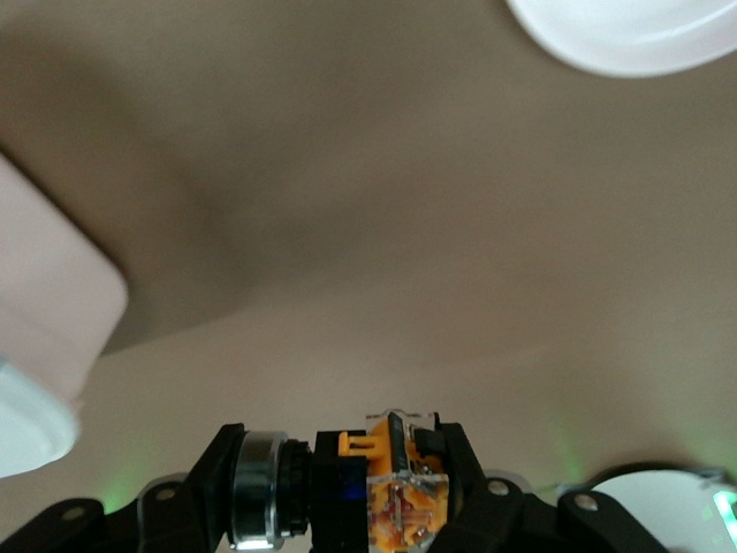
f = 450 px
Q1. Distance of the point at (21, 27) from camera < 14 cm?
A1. no

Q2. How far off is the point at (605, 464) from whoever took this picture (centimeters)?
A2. 53.2

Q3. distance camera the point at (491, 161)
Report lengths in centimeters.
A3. 30.4

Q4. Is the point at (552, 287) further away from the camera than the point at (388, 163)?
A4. yes

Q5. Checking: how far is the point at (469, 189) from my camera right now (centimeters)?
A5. 31.8

